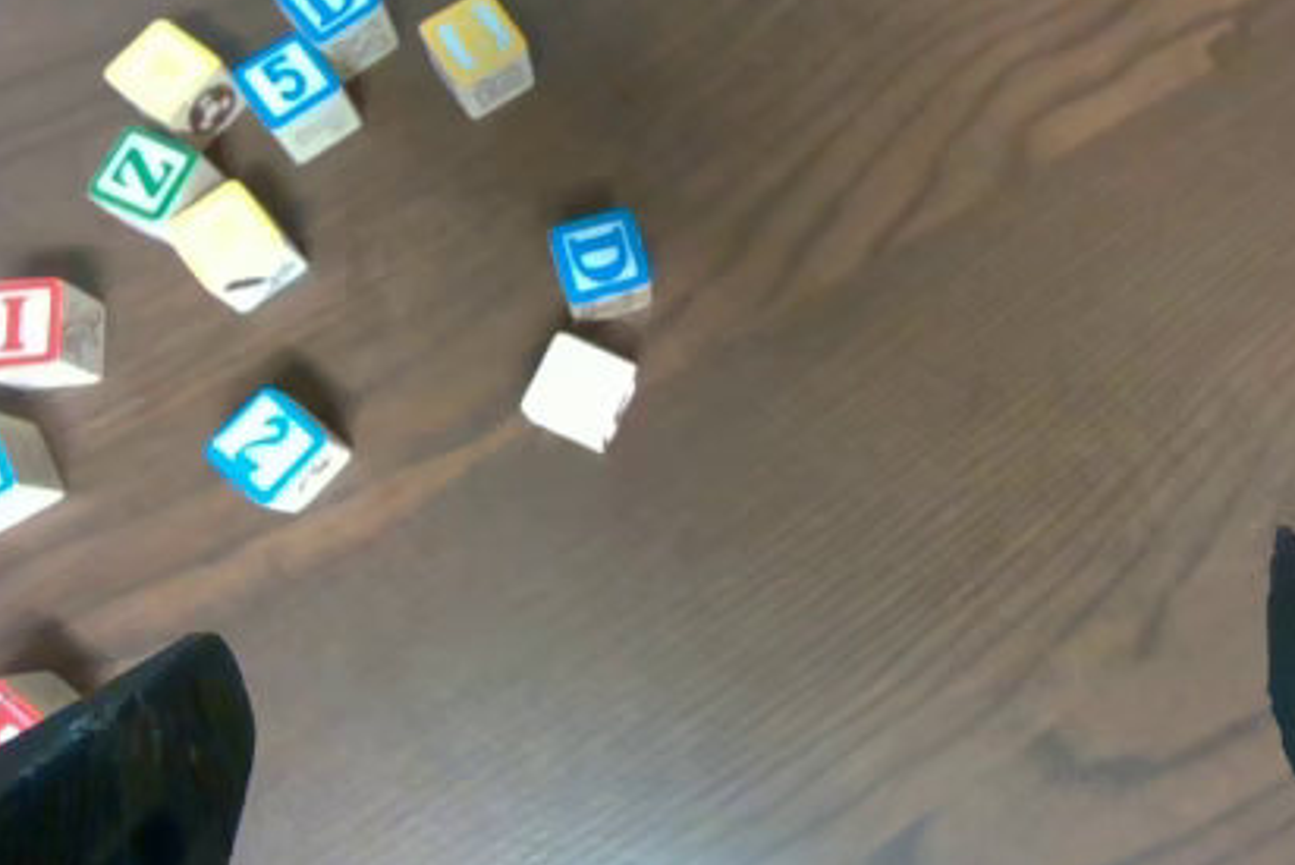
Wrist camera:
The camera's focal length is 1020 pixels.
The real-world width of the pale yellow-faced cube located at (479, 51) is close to 34 millimeters.
